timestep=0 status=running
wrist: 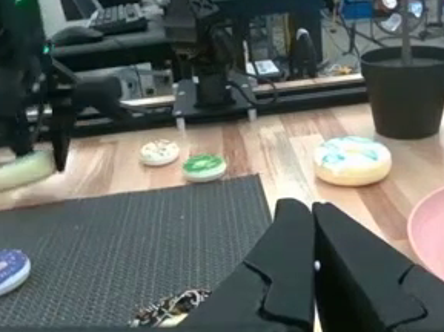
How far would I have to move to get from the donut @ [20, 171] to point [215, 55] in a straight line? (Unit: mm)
approximately 323 millimeters

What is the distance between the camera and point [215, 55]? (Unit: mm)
approximately 739 millimeters

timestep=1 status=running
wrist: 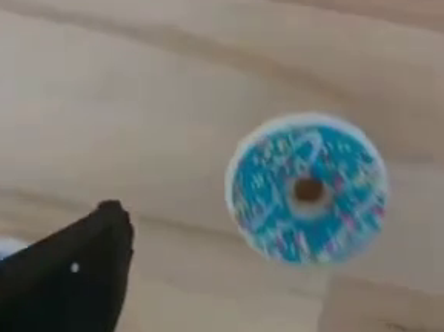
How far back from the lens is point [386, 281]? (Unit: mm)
approximately 170 millimeters

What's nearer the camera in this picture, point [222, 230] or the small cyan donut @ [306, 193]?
the small cyan donut @ [306, 193]

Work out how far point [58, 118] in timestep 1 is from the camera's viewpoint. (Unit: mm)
approximately 167 millimeters

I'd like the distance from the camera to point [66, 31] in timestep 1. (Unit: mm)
approximately 159 millimeters

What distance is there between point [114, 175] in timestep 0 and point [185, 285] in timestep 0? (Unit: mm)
approximately 254 millimeters

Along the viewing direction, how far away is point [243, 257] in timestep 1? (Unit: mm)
approximately 174 millimeters

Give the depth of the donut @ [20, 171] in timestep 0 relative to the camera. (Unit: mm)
approximately 561 millimeters

